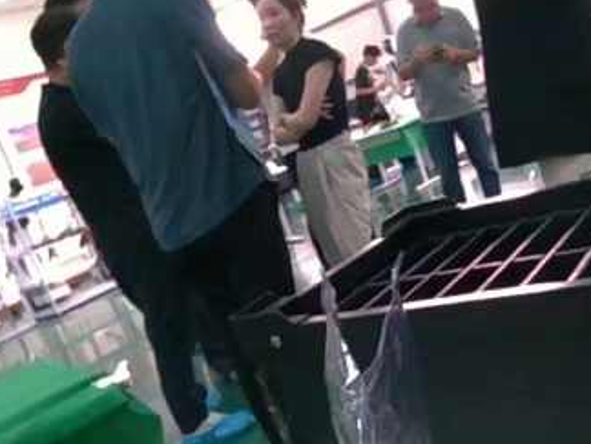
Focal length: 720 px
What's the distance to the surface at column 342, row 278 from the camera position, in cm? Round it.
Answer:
around 71 centimeters
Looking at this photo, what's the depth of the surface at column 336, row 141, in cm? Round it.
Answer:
around 268 centimeters
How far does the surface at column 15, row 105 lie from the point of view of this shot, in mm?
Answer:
around 7799 millimeters
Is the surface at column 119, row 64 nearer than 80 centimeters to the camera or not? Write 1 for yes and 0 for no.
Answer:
0
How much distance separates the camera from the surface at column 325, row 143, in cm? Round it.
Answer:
around 268 centimeters
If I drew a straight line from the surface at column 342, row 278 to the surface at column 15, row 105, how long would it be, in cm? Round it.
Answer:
around 779 centimeters
